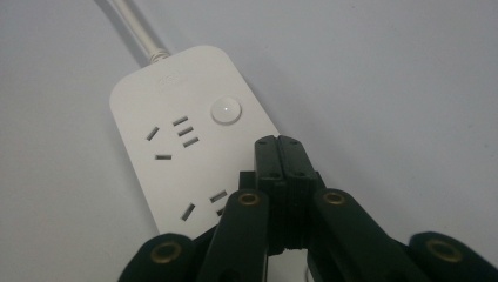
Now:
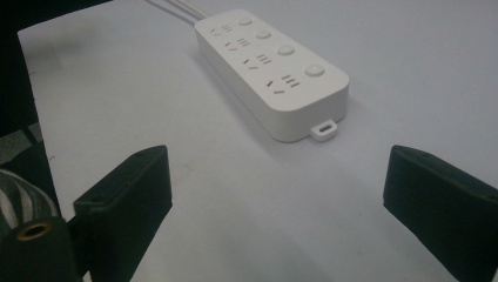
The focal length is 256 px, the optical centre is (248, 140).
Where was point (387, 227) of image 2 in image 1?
out of view
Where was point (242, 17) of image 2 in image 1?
[221, 88]
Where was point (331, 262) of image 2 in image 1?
out of view
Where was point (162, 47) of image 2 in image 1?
[58, 98]
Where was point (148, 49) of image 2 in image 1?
[28, 100]
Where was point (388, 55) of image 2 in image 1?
out of view
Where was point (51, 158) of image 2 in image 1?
out of view
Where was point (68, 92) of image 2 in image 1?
out of view
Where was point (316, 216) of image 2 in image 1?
out of view
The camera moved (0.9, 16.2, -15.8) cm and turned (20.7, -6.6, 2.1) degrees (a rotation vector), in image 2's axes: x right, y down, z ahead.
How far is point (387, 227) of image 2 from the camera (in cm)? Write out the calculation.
Same point in image 1: out of view, so can't triangulate
Estimated depth ≈ 14.3 cm
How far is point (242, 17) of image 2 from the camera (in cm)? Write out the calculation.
Same point in image 1: (221, 88)
Lens distortion: small
Without the rotation = (221, 88) rotated by (-20.7, 6.6, -2.1) degrees = (251, 182)
Shift in y = 182 − 17 = 165 px
Pixels from centre = 182 − 140 = 42 px
Depth = (focal length × move down − pixels from centre × move ahead) / shift = (256 × 16.2 − 42 × (-15.8)) / 165 = (4147.2 − (-663.6)) / 165 = 4810.8 / 165 = 29.2 cm
